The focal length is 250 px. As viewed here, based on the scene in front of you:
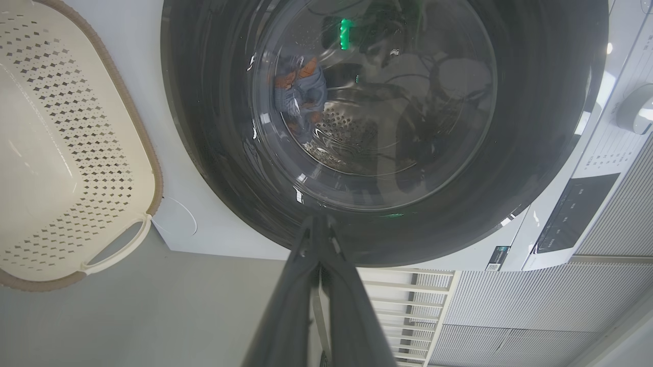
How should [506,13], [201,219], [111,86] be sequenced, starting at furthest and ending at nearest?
[201,219]
[111,86]
[506,13]

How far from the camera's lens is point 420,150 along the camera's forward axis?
34.3 cm

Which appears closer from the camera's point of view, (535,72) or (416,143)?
(535,72)

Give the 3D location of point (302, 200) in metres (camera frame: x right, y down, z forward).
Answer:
(-0.038, 0.037, 0.378)

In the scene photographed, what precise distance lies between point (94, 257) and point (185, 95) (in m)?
0.227

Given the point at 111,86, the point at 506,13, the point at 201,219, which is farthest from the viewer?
the point at 201,219

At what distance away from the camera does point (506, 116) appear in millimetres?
266

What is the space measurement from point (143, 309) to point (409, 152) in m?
0.569

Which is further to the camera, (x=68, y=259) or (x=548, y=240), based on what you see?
(x=548, y=240)

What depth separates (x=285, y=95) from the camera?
0.362 meters

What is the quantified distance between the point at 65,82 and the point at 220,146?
0.214 m

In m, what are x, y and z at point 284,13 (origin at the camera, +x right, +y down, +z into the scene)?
(-0.046, -0.175, 0.264)

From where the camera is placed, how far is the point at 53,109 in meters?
0.311

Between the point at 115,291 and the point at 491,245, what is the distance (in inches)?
24.71

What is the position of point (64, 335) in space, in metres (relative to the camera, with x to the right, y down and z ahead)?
(-0.382, 0.231, 0.331)

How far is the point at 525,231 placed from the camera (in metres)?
0.361

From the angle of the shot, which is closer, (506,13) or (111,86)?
(506,13)

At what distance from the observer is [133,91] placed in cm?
31.8

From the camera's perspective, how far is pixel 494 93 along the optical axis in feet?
0.867

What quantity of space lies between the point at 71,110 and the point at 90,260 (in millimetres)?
199

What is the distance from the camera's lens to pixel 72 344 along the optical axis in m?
0.341

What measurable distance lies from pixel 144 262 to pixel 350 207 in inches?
16.51

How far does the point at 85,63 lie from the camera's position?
0.921 feet
